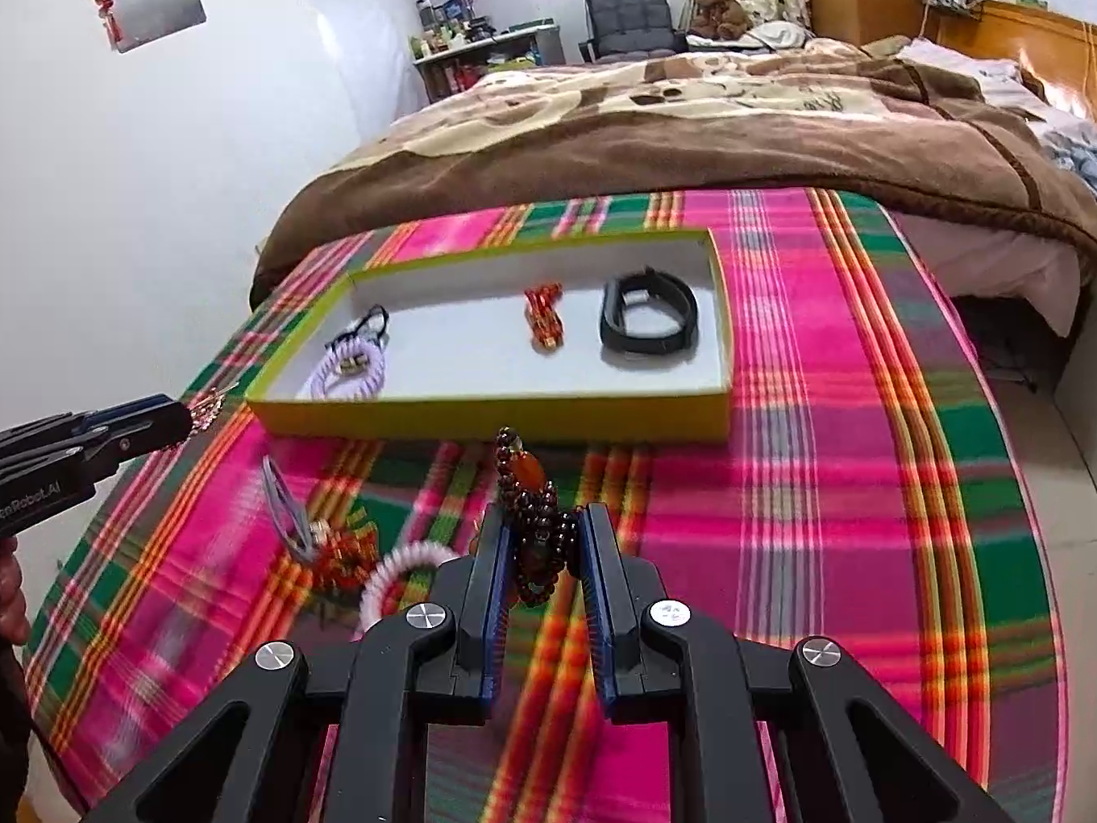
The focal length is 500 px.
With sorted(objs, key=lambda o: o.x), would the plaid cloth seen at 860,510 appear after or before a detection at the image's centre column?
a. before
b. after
b.
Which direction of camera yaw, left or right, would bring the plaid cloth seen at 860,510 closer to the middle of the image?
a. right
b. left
a.
